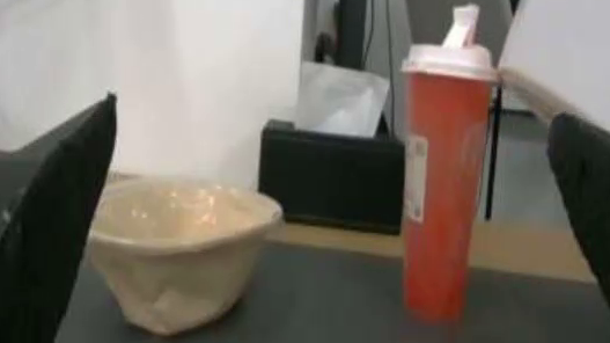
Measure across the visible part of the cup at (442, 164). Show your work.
Actual size ≈ 6.7 cm
Endpoints: (405, 164), (482, 164)
Apparent size = 482 - 405 = 77 px
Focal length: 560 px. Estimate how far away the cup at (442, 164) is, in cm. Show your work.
Depth = focal length · actual size / apparent size = 560 · 6.7 / 77 = 48.7 cm
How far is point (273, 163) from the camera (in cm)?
76.1
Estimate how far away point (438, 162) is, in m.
0.496
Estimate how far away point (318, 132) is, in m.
0.775
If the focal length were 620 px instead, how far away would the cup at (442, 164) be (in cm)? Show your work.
Depth = focal length · actual size / apparent size = 620 · 6.7 / 77 = 53.9 cm
